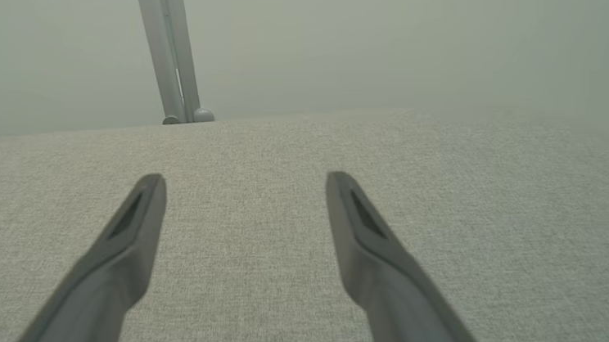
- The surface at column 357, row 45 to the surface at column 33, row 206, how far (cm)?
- 57.8 cm
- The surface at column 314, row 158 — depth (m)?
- 0.367 m
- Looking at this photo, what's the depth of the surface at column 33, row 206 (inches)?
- 11.7 in
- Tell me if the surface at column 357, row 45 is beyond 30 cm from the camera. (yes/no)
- yes
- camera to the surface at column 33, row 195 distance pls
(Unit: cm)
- 31.1 cm
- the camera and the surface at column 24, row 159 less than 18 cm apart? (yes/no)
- no
